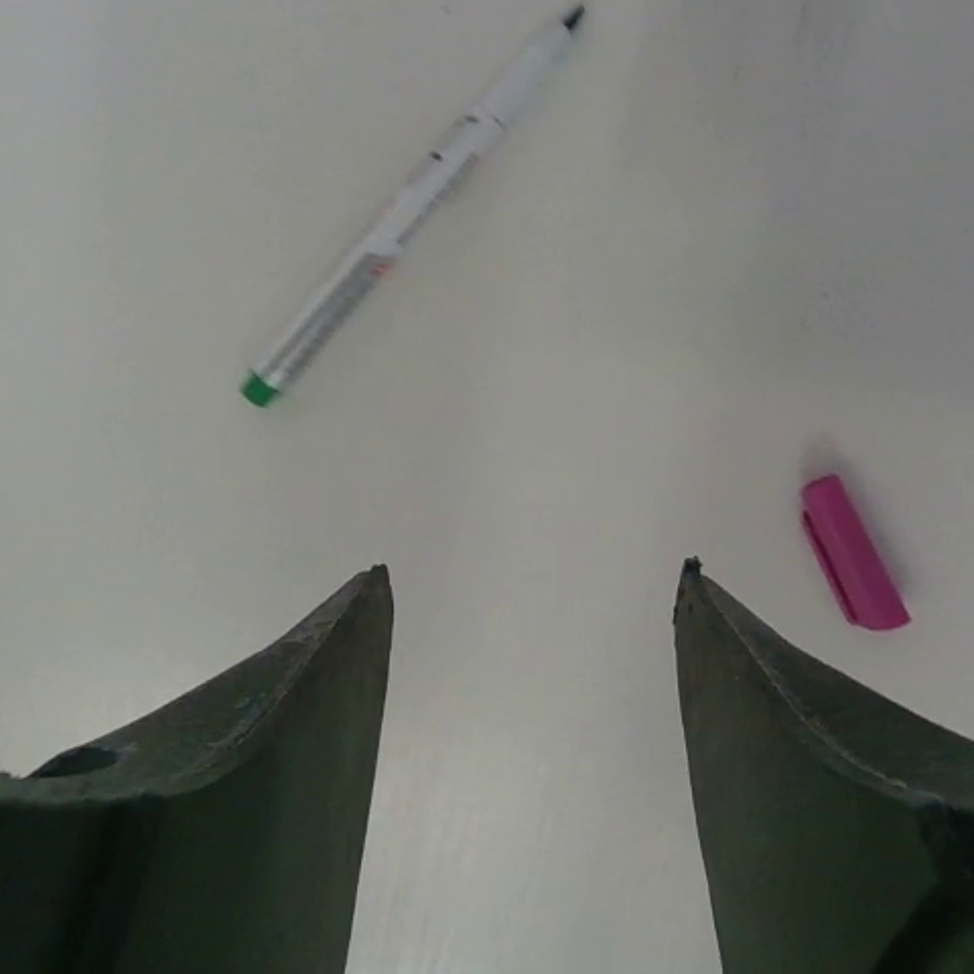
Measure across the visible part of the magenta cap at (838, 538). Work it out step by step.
Real size ≈ 4.1 cm
Edge pixels: (811, 484), (884, 629)
Size in the image = √((884 − 811)² + (629 − 484)²) = 162 px
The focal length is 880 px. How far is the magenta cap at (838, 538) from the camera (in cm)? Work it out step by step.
Depth = focal length × real size ÷ size in the image = 880 × 4.1 ÷ 162 = 22.3 cm
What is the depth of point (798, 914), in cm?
7.9
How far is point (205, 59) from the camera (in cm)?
24.1
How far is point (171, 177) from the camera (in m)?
0.25
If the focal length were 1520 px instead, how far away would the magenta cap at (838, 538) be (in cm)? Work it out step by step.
Depth = focal length × real size ÷ size in the image = 1520 × 4.1 ÷ 162 = 38.5 cm
